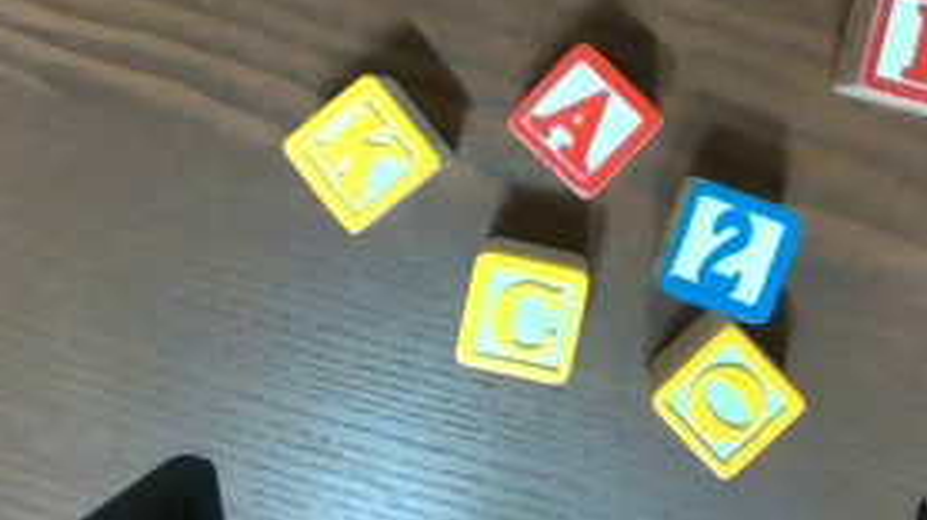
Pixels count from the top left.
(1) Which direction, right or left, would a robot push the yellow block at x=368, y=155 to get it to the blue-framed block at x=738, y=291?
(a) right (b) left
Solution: (a)
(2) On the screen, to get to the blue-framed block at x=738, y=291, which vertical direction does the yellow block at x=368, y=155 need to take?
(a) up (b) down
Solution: (b)
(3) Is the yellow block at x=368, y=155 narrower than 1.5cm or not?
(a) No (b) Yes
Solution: (a)
